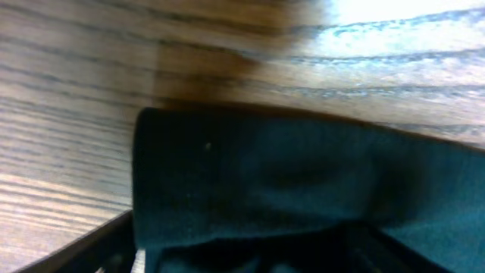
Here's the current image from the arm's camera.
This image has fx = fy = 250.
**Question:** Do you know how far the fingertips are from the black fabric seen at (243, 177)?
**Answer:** approx 2.7 cm

